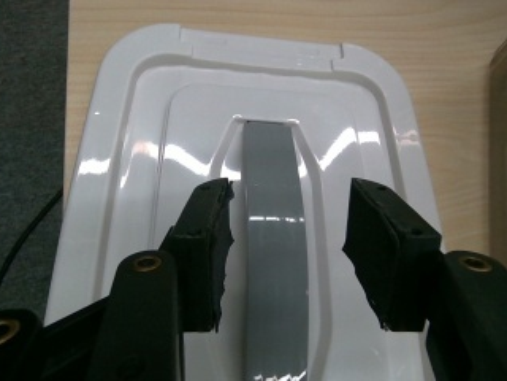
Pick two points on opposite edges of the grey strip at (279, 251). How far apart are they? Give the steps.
Real size ≈ 2.4 cm
Edges: (247, 252), (306, 251)
Size in the image = √((306 - 247)² + (252 - 251)²) = 59 px
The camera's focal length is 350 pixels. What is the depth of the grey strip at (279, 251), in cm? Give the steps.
Depth = focal length × real size / size in the image = 350 × 2.4 / 59 = 14.2 cm
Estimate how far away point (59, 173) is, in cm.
75.5
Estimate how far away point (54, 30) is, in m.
0.88
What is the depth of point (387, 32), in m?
0.23
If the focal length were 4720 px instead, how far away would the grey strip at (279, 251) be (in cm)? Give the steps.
Depth = focal length × real size / size in the image = 4720 × 2.4 / 59 = 192.0 cm
